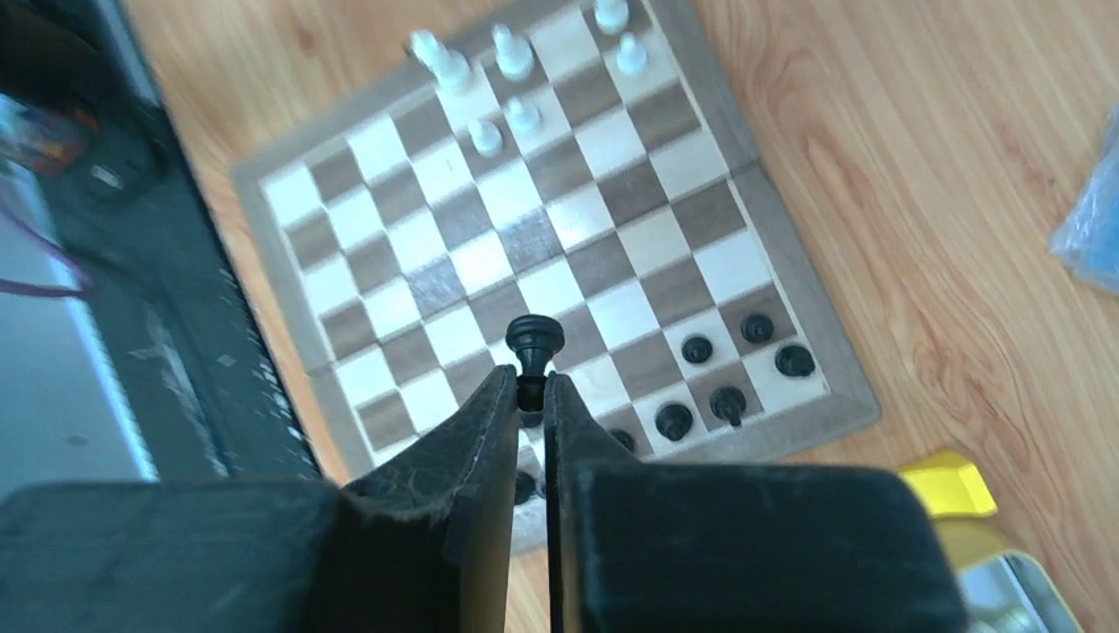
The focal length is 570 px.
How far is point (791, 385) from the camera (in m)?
0.287
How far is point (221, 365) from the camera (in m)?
0.388
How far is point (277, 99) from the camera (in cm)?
37.4
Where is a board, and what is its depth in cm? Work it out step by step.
Pixel: (615, 230)
Opposite edges: (315, 389), (767, 178)
Size in pixels = √((767 - 315)² + (389 - 178)²) = 499 px
Physical size ≈ 28.4 cm
Distance = focal length × physical size / size in pixels = 570 × 28.4 / 499 = 32.4 cm
